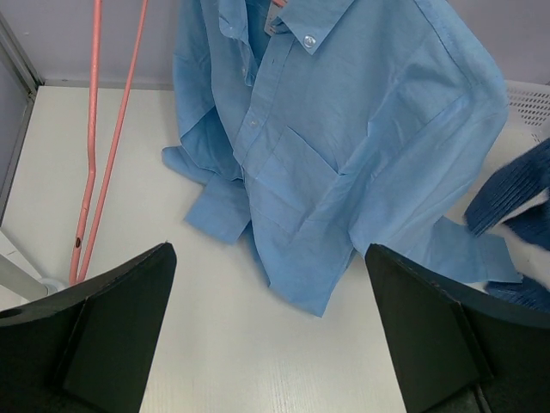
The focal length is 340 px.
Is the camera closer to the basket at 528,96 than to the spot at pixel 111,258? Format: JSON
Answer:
{"answer": false}
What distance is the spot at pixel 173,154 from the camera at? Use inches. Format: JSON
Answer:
{"answer_in": 23.5}
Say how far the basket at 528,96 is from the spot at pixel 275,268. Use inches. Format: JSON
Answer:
{"answer_in": 28.5}
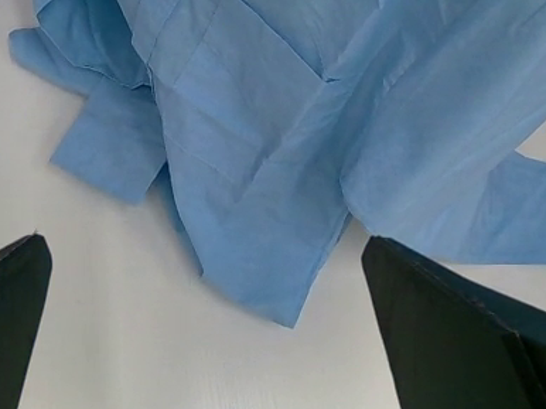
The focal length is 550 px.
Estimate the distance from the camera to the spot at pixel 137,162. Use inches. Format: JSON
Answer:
{"answer_in": 19.0}
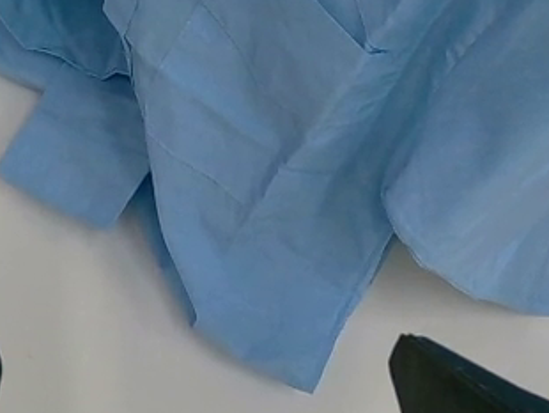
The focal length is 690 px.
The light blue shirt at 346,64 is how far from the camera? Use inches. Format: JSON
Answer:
{"answer_in": 13.6}
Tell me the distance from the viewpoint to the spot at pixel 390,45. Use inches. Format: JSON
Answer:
{"answer_in": 13.3}
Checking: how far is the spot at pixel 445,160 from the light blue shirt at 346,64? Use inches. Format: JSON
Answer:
{"answer_in": 2.6}
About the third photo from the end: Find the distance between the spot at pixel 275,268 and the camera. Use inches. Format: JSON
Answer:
{"answer_in": 19.7}
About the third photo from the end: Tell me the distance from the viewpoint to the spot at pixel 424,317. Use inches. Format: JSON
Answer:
{"answer_in": 3.7}
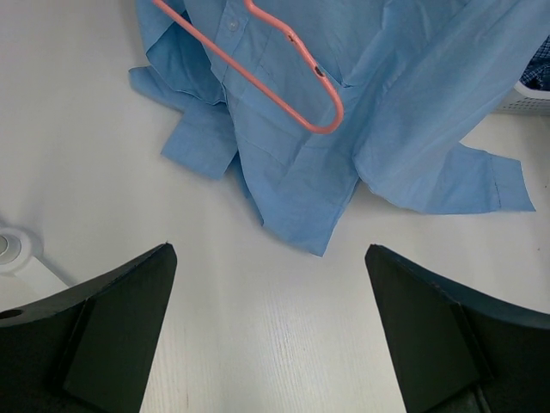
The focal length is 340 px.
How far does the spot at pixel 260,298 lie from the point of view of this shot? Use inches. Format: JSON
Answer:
{"answer_in": 17.7}
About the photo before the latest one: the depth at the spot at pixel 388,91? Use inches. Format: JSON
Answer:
{"answer_in": 14.4}
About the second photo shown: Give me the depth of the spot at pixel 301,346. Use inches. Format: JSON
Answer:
{"answer_in": 20.0}
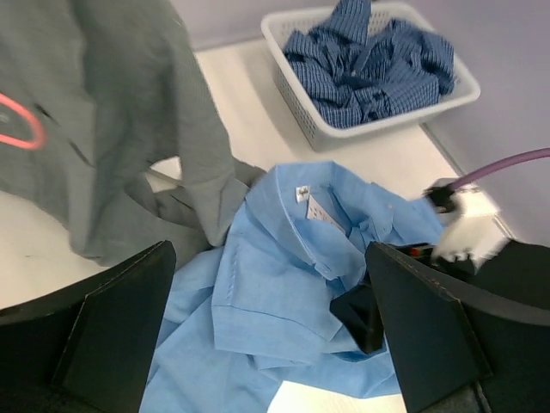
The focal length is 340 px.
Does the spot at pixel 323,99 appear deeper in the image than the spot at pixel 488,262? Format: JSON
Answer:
{"answer": true}
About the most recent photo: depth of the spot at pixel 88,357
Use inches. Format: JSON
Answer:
{"answer_in": 3.2}
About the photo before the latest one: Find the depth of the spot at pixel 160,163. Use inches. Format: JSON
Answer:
{"answer_in": 18.9}
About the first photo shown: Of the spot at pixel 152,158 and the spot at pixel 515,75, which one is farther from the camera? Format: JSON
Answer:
{"answer": "spot at pixel 515,75"}
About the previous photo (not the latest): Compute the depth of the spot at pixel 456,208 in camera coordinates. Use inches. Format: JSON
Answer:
{"answer_in": 21.2}
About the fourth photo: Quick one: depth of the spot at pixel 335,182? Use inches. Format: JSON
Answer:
{"answer_in": 16.5}
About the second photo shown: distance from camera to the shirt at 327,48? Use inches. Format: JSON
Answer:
{"answer_in": 13.6}
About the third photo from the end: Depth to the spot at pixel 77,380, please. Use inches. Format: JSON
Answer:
{"answer_in": 17.3}
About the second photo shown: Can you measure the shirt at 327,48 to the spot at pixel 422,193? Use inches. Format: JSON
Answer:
{"answer_in": 4.6}
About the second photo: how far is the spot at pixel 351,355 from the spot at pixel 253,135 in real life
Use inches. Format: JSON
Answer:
{"answer_in": 9.1}
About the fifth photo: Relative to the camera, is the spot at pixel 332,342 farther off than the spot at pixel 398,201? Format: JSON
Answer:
{"answer": false}
